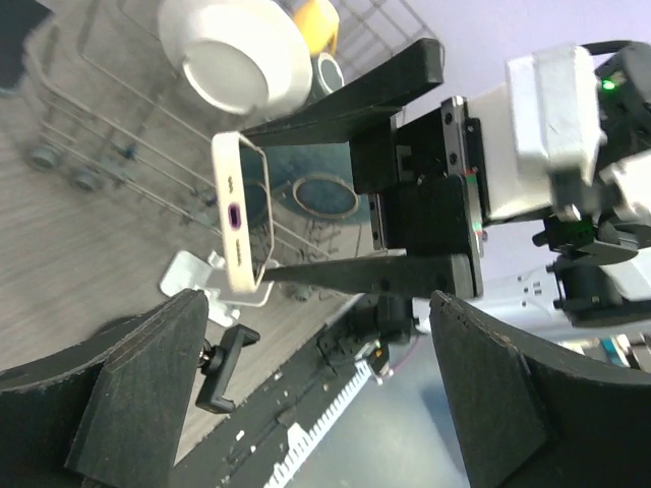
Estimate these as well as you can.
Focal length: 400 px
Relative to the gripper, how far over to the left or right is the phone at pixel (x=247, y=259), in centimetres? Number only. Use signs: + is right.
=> -3.1
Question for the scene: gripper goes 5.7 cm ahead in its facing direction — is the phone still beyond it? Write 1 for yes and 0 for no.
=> 0
